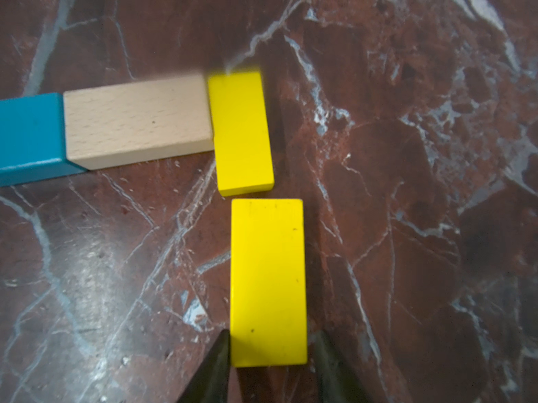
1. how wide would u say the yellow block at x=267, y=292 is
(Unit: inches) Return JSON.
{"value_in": 1.2}
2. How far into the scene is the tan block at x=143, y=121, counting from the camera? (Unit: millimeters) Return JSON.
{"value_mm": 98}
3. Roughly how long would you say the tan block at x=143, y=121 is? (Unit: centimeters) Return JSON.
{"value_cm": 5.9}
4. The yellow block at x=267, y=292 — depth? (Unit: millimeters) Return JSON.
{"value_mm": 91}
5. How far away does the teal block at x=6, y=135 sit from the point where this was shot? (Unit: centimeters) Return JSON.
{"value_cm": 9.4}
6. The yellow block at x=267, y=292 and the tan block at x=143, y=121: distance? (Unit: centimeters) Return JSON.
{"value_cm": 8.4}
